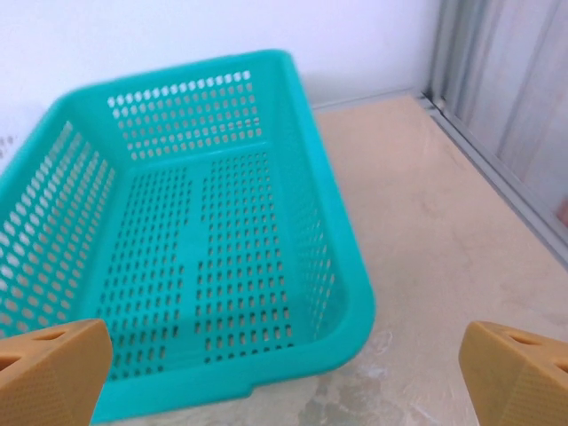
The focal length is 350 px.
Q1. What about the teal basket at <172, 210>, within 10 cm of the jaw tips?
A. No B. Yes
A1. A.

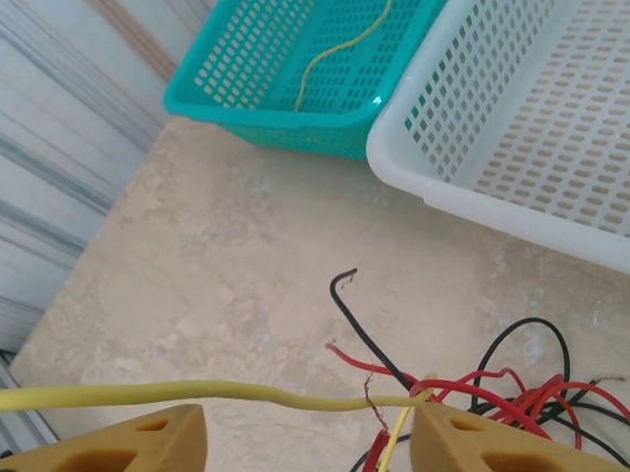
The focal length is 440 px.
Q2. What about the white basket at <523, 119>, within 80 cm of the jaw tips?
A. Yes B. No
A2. A.

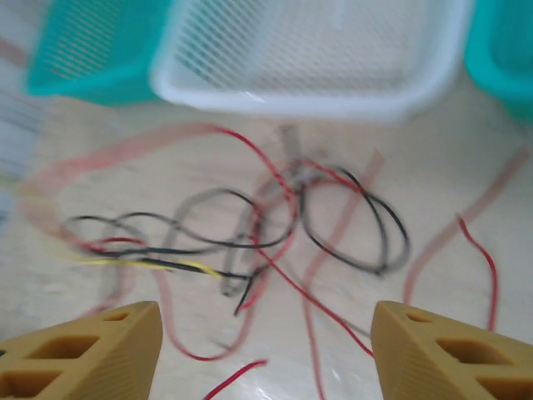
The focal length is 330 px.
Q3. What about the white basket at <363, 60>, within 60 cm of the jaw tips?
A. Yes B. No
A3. A.

